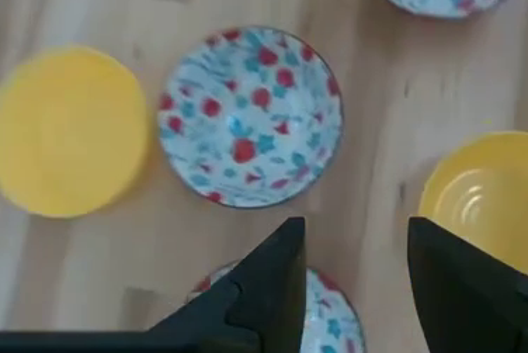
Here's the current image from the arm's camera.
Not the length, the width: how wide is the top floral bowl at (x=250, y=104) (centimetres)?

Around 11.9 centimetres across.

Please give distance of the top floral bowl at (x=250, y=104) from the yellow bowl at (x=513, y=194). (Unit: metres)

Just about 0.203 metres.

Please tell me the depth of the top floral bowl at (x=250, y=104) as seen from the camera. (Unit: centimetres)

Somewhere near 34.1 centimetres.

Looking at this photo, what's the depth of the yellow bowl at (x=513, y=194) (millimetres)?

Roughly 328 millimetres from the viewpoint.

